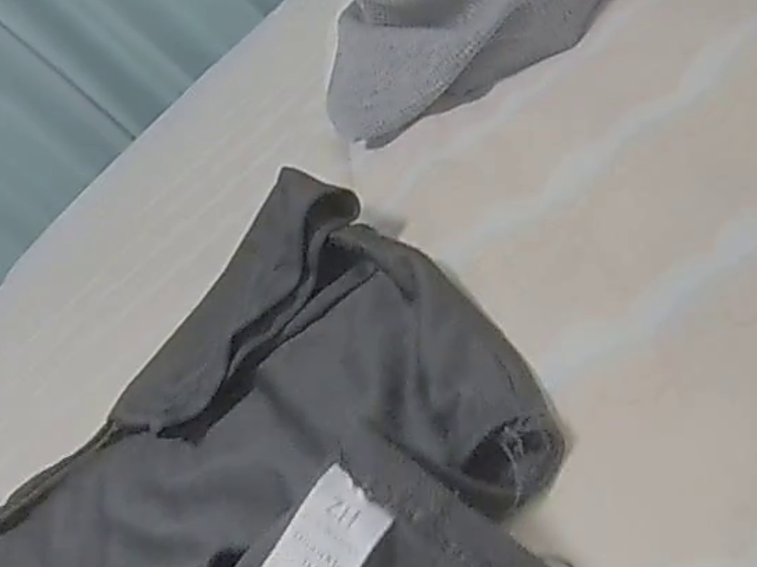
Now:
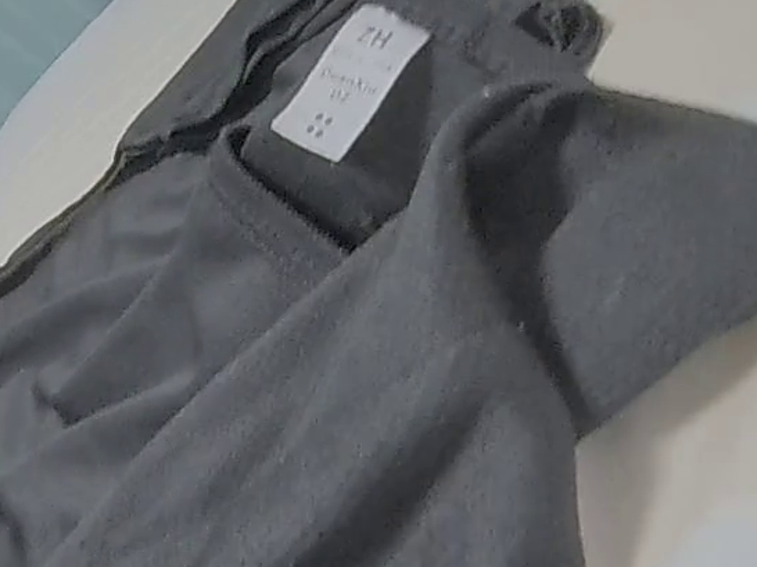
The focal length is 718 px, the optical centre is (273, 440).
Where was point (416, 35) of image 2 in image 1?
[381, 518]
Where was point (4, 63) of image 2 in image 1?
[4, 217]
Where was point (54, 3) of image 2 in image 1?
[52, 161]
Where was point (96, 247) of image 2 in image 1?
[90, 518]
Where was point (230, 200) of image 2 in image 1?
out of view
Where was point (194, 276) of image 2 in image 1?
out of view
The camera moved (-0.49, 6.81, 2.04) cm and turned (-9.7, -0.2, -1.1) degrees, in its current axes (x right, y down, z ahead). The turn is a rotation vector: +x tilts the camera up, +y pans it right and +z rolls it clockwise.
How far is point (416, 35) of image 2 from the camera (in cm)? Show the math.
Match in image 1: (381, 518)
Lens distortion: too large to triangulate
Depth ≈ 12.5 cm
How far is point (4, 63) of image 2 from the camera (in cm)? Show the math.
Match in image 1: (4, 217)
Lens distortion: too large to triangulate
Depth ≈ 168.7 cm
